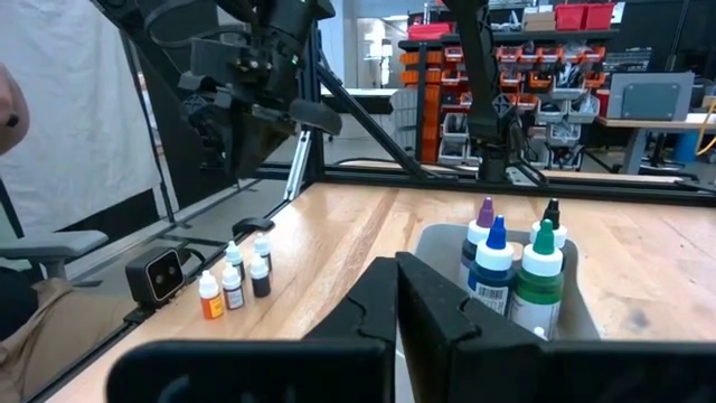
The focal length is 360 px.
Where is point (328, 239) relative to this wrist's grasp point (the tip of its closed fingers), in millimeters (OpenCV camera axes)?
(-56, 33, 412)

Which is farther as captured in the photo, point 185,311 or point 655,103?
point 655,103

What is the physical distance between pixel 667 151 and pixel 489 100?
3561 millimetres

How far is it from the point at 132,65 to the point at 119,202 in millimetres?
839

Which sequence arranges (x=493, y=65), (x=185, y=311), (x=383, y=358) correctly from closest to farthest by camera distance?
(x=383, y=358), (x=185, y=311), (x=493, y=65)

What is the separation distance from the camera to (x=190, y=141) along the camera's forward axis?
2.798 m

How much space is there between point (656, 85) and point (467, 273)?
2149 mm

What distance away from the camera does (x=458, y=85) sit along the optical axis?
7.449 ft

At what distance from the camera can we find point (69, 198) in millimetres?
1873

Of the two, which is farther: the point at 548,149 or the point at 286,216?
the point at 548,149

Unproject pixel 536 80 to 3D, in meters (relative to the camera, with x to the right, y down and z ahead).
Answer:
(0.979, -0.685, 2.003)

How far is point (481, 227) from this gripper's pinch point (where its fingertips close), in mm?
236

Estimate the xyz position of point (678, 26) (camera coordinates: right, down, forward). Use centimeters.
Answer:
(270.5, -150.4, 306.2)

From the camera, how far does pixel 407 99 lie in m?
2.651

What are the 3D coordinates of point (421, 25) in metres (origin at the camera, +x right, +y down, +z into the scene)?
(0.416, -1.215, 2.465)

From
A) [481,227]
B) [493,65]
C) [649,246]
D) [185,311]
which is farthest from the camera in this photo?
[493,65]

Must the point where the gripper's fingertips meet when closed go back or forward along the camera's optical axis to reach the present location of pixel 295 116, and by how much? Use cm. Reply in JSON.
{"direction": "forward", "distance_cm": 23.0}

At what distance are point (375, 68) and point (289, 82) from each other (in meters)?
4.534

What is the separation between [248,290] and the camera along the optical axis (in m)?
0.405

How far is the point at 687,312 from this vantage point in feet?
1.157

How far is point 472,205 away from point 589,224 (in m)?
0.175

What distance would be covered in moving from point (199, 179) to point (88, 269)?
1.139 meters

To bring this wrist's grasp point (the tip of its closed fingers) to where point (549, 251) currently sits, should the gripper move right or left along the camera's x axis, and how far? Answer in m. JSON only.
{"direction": "right", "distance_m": 0.137}

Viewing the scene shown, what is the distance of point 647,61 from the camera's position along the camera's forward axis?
304.5 cm

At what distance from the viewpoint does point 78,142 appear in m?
1.911

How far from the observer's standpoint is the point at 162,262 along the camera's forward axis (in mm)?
377

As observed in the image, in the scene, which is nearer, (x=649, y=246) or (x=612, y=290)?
(x=612, y=290)
